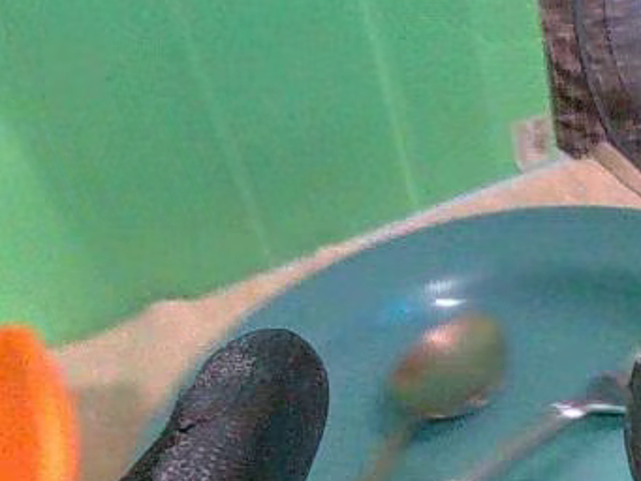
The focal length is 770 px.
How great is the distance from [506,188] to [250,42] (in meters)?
0.148

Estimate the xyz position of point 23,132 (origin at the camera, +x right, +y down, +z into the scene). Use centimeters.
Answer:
(-12.6, -4.5, 35.0)

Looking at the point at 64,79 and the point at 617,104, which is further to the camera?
the point at 617,104

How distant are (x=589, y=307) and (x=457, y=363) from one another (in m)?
0.054

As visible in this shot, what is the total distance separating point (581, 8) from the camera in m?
0.558

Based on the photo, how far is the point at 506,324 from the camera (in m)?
0.281

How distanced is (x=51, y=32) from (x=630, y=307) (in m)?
0.255

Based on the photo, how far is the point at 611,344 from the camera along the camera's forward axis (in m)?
0.254

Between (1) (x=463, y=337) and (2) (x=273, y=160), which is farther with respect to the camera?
(2) (x=273, y=160)

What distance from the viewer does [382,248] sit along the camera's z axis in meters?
0.310

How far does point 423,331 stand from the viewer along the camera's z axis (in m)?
0.287

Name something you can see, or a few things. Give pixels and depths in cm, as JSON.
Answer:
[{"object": "spoon", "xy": [422, 403], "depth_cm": 25.0}]

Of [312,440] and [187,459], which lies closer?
[187,459]

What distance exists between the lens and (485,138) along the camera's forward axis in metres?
0.390

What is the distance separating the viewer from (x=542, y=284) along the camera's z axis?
283 millimetres

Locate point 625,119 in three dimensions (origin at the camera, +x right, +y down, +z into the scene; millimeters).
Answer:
(242, -97, 591)

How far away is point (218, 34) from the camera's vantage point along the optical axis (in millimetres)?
345

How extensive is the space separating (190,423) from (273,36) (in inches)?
11.54
